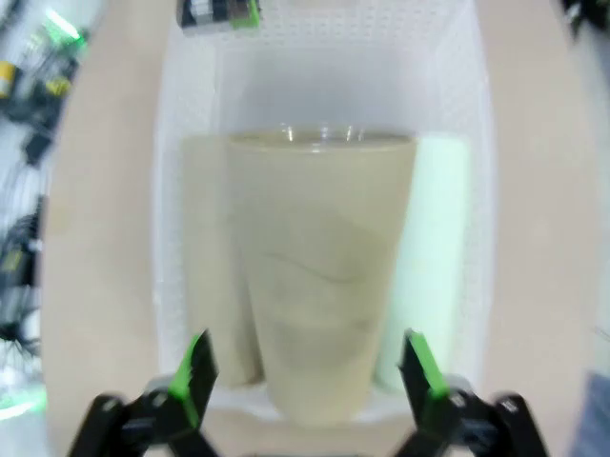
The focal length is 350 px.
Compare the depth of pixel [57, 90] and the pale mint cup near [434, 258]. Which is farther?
Pixel [57, 90]
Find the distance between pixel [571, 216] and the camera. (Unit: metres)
Roughly 0.266 metres
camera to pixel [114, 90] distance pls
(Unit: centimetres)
Roughly 30.8 centimetres
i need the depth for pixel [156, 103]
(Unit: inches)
Roughly 11.9 inches
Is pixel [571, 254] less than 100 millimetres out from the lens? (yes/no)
No
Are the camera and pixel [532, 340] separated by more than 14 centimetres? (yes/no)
Yes
